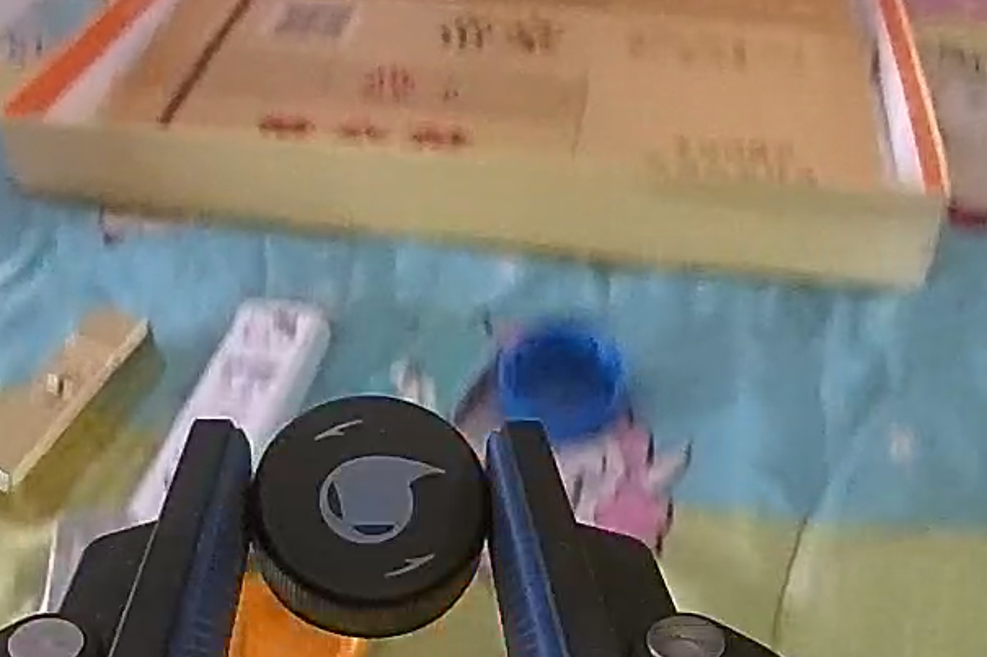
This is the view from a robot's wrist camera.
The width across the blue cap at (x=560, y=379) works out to three centimetres.
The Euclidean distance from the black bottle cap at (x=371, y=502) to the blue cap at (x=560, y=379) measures fourteen centimetres.
